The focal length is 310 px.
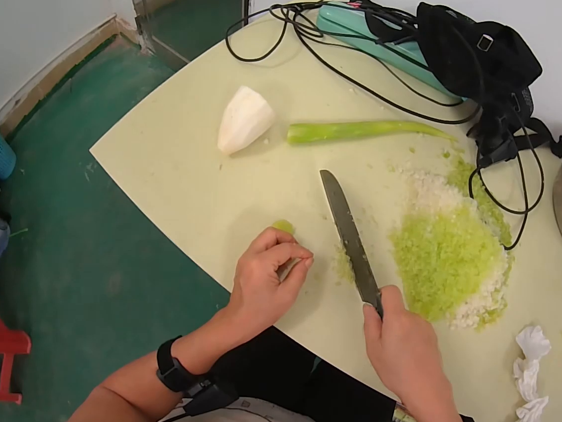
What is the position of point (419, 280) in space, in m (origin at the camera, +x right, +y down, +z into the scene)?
(0.167, 0.088, 0.341)

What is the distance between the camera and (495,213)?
37.7 cm

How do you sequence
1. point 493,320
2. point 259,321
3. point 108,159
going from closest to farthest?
point 259,321 → point 493,320 → point 108,159

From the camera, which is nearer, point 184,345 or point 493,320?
point 184,345

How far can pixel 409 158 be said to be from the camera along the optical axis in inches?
16.31

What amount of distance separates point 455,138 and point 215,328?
451mm

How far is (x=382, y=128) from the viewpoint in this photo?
16.30 inches

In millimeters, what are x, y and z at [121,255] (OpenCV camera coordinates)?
(-610, 173, 1043)

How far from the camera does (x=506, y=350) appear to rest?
314mm

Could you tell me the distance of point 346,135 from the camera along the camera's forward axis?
40.6 centimetres

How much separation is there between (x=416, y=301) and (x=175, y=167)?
35.2cm

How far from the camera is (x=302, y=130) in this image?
39.4cm

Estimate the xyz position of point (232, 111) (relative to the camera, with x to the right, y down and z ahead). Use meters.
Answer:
(-0.064, -0.124, 0.372)

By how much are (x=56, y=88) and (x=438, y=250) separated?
6.268 feet

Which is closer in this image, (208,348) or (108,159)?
(208,348)

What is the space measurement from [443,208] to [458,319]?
14.8 centimetres

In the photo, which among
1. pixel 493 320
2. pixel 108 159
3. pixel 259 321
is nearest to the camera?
pixel 259 321

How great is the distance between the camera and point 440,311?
1.076 feet

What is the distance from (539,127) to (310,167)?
0.50 m

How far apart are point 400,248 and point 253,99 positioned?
0.26 metres

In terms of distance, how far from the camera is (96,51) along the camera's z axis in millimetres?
1397

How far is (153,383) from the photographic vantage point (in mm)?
282
